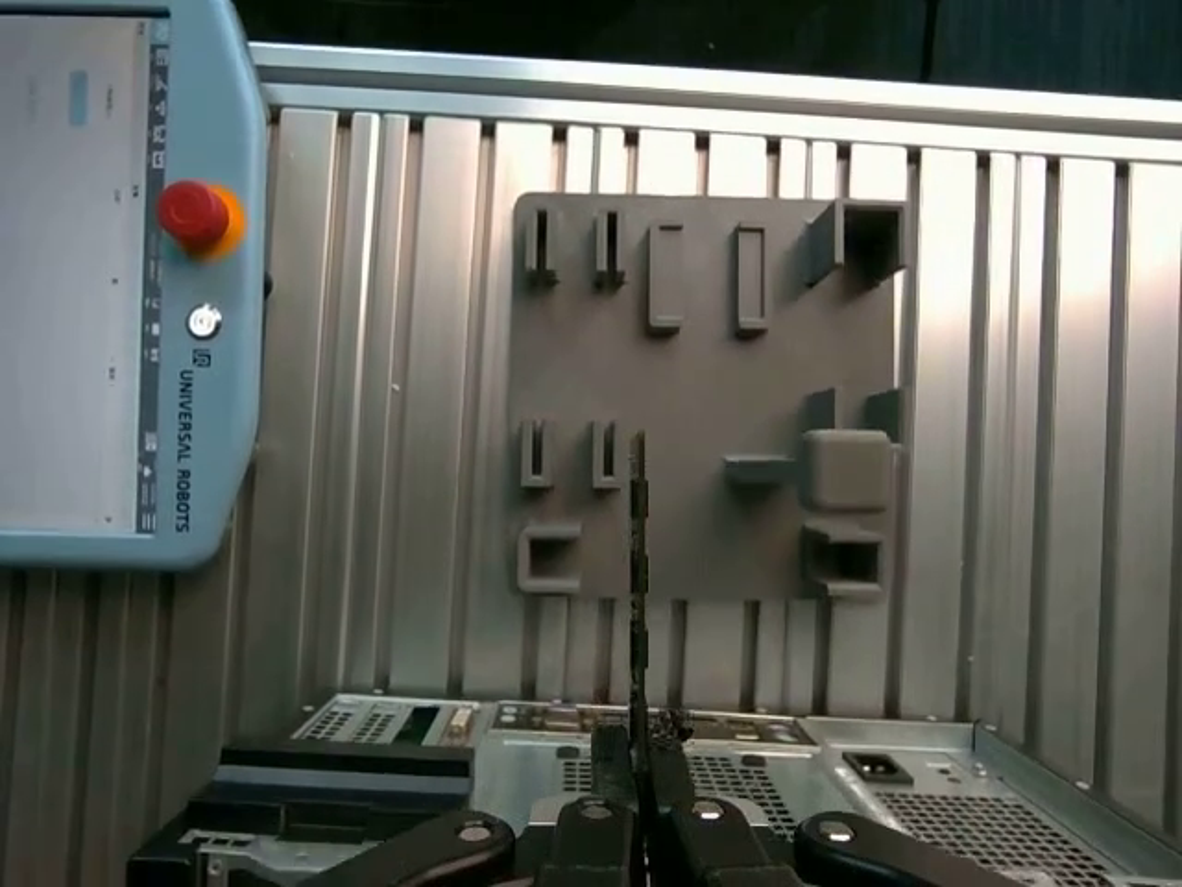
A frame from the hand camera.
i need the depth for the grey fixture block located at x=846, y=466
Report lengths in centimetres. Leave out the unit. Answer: 25.3
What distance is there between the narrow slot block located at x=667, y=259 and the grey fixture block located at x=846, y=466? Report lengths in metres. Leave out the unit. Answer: 0.175
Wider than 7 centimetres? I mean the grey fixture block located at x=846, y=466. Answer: no
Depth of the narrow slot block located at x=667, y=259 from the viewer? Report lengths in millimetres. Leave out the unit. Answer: 384
